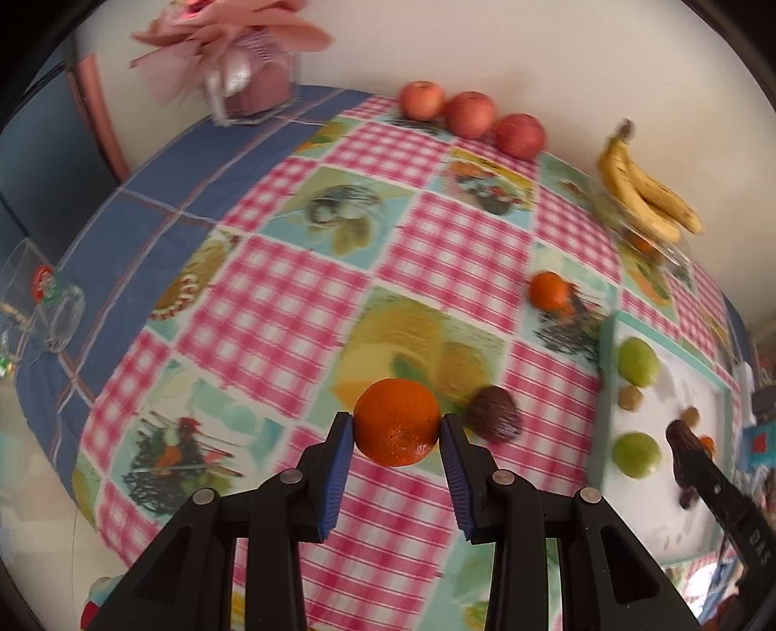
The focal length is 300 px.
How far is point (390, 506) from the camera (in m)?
0.170
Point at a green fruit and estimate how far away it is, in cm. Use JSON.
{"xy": [637, 454], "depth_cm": 16.3}
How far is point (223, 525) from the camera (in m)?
0.060
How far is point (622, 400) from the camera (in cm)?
20.3
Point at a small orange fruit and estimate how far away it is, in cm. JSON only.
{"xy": [397, 415], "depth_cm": 11.4}
